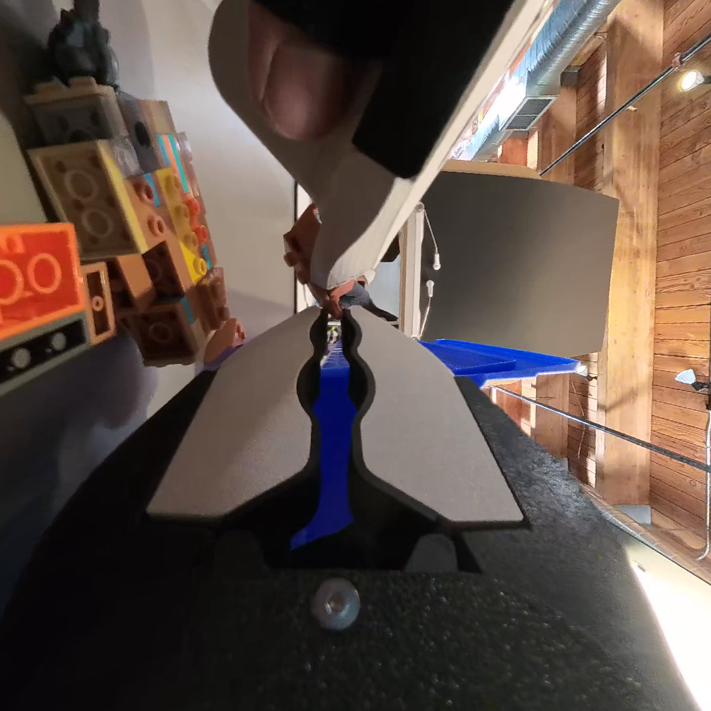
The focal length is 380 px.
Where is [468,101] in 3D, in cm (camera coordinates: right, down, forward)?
(2.0, -4.5, 6.7)

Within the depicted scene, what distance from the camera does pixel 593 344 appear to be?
742mm

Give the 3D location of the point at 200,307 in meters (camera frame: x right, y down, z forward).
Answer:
(-0.047, -0.015, 0.114)

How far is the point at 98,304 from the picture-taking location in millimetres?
75

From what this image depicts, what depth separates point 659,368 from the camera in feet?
10.813

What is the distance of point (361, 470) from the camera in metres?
0.073

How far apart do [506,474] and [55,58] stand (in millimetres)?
126

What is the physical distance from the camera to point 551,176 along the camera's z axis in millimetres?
4465

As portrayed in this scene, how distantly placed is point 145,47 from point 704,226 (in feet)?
12.681

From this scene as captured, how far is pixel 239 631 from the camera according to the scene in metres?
0.048

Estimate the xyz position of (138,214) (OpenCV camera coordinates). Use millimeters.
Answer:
(-51, -33, 85)

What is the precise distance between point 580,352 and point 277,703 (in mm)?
797

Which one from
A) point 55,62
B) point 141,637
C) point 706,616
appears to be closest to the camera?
point 141,637

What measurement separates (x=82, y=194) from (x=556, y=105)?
566.1cm

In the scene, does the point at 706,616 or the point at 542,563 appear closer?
the point at 542,563

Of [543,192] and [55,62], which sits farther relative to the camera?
[543,192]

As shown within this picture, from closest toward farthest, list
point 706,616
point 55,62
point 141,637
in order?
point 141,637 < point 55,62 < point 706,616

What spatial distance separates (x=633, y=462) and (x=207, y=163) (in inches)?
163.16

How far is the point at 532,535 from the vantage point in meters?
0.066

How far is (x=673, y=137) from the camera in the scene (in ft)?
10.212

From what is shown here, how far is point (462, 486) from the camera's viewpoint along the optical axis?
7.2 cm

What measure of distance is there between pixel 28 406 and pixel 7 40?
0.074 metres

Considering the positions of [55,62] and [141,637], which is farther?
[55,62]
